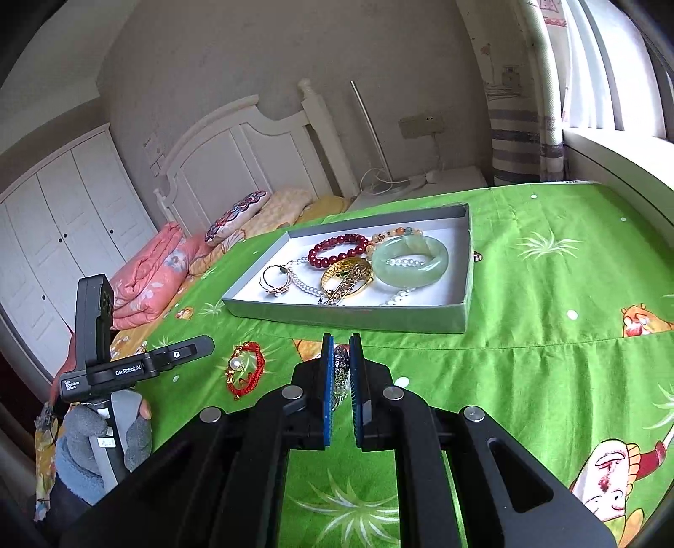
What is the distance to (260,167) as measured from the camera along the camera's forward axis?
3.904ft

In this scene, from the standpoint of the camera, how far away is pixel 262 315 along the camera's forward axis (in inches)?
11.40

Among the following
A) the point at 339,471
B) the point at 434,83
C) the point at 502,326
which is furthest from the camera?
the point at 434,83

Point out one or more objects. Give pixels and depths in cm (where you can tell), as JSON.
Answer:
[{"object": "green bed sheet", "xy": [547, 337], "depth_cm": 13.8}, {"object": "jewelry box", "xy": [463, 312], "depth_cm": 16.6}, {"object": "small metallic ornament", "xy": [340, 371]}]

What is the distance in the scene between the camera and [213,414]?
2.43 inches

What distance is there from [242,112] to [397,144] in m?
0.755

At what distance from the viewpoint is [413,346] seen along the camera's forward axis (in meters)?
0.190

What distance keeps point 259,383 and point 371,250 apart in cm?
19.8

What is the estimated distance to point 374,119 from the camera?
916 millimetres

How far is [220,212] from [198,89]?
0.798m

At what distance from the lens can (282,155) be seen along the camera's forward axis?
3.649 feet

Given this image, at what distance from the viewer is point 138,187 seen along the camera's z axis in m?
1.699

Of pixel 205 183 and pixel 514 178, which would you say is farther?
pixel 205 183

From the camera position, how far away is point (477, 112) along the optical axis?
29.22 inches

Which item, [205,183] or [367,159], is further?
[205,183]

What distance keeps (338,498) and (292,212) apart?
1.063 meters

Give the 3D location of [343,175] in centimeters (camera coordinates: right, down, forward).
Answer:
(2.0, -45.1, 107.7)

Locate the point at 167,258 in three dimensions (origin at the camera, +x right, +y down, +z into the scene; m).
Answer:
(-0.858, -0.102, 1.085)
